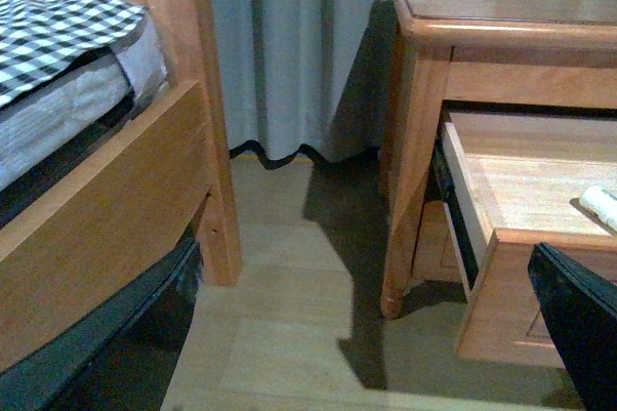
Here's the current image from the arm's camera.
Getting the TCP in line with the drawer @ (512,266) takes 10.9 centimetres to the right and 11.3 centimetres down.
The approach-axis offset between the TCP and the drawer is 11.6 centimetres.
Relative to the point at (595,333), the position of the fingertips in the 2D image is higher.
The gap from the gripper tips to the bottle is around 30.2 centimetres.
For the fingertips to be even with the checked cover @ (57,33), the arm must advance 30.5 centimetres.
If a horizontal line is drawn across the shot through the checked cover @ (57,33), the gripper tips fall below it.
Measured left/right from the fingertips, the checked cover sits 25.4 centimetres to the left.
